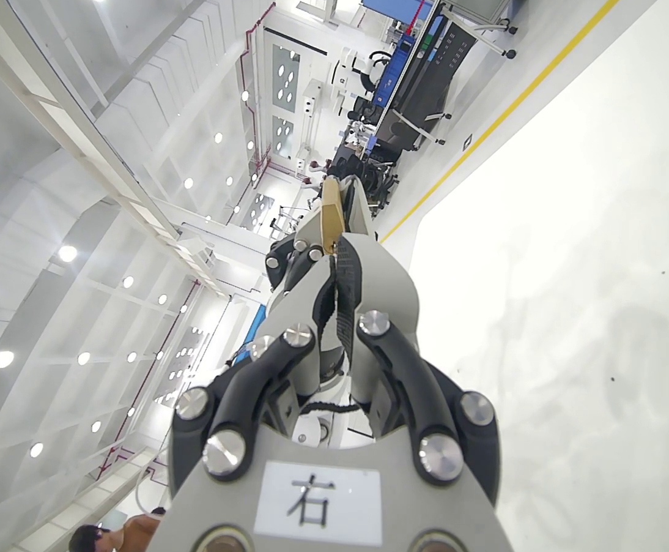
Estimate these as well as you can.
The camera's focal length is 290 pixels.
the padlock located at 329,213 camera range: 14 cm
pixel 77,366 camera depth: 384 cm
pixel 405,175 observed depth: 415 cm
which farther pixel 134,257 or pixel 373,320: pixel 134,257
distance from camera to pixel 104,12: 239 cm
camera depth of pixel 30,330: 291 cm
